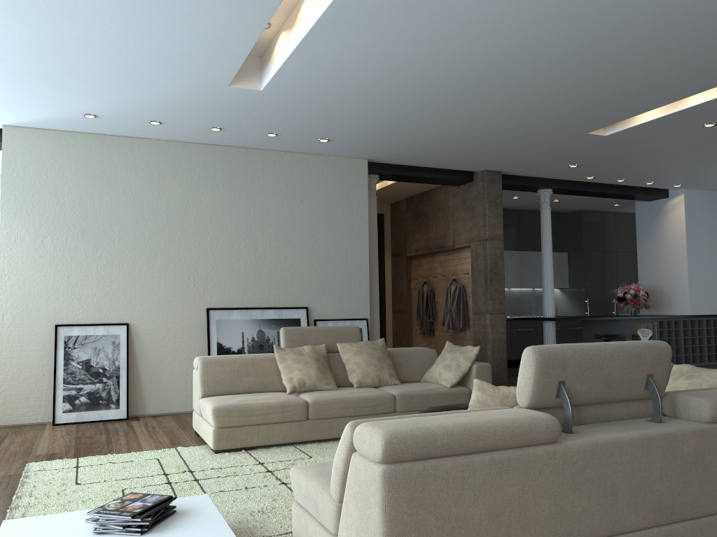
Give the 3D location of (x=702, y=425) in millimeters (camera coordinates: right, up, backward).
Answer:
(1473, -673, -2658)

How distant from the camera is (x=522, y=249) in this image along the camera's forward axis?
39.5ft

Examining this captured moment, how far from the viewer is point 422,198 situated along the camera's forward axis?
10141 mm

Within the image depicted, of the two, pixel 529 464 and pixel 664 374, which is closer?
pixel 529 464

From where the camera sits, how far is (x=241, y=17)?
4016 mm

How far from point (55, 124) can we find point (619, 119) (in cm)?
570

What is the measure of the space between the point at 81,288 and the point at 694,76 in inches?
239

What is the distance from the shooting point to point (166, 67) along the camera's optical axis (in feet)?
15.8

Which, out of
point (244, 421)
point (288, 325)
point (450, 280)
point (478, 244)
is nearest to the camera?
point (244, 421)

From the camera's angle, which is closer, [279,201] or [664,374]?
[664,374]

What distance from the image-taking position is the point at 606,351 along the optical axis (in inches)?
105

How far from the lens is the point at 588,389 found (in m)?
2.64

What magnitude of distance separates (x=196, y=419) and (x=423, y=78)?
137 inches

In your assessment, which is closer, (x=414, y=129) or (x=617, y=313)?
(x=414, y=129)

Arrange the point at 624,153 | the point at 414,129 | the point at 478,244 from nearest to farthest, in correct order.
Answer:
the point at 414,129 → the point at 624,153 → the point at 478,244

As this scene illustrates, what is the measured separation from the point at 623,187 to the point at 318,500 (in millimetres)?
8921

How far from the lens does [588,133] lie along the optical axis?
22.4ft

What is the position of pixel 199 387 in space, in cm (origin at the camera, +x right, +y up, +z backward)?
(-135, -101, -525)

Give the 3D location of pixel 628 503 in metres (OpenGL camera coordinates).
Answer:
(1.06, -0.92, -2.43)

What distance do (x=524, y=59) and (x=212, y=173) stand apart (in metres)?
3.75

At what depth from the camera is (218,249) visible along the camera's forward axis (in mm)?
7008

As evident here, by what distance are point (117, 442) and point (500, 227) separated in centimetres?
558

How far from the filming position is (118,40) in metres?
4.32
